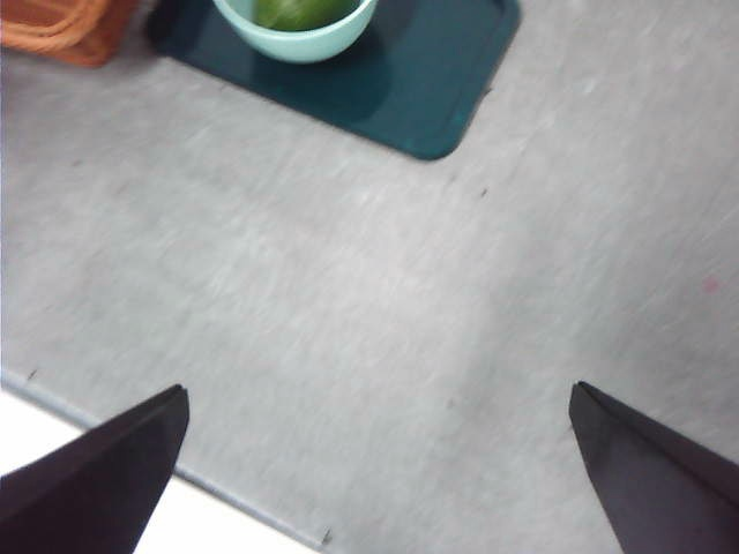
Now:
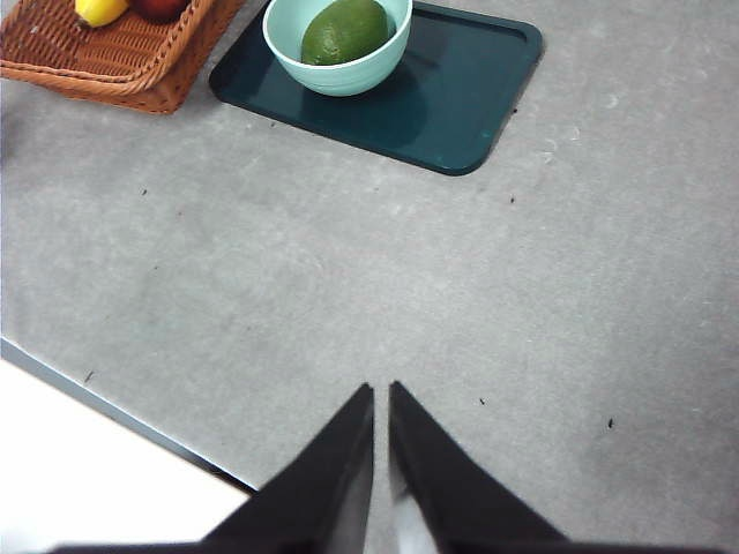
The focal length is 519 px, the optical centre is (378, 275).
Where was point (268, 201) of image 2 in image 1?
[223, 180]
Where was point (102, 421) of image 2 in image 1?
[49, 427]
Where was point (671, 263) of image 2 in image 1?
[635, 265]
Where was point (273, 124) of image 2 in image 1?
[222, 87]
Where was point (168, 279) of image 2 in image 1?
[112, 268]
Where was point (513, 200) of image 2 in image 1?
[485, 192]
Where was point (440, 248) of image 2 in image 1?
[410, 242]
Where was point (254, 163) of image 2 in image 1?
[205, 133]
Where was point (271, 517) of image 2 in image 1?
on the gripper
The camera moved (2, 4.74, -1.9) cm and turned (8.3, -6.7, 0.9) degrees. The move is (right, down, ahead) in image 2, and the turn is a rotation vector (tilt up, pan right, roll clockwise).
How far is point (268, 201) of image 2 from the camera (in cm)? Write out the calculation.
Same point in image 1: (223, 180)
Lens distortion: small
Without the rotation = (223, 180) rotated by (-8.3, 6.7, -0.9) degrees = (288, 260)
Disparity in y = 260 − 201 = 59 px
Pixels from centre = 260 − 275 = -15 px
Depth = (focal length × move down − pixels from centre × move ahead) / disparity = (519 × 4.74 − (-15) × (-1.9)) / 59 = (2460.06 − 28.5) / 59 = 2431.56 / 59 = 41.2 cm
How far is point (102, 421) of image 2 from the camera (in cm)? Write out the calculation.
Same point in image 1: (49, 427)
Lens distortion: small
Without the rotation = (49, 427) rotated by (-8.3, 6.7, -0.9) degrees = (117, 505)
Disparity in y = 505 − 421 = 84 px
Pixels from centre = 505 − 275 = 230 px
Depth = (focal length × move down − pixels from centre × move ahead) / disparity = (519 × 4.74 − 230 × (-1.9)) / 84 = (2460.06 − (-437)) / 84 = 2897.06 / 84 = 34.5 cm
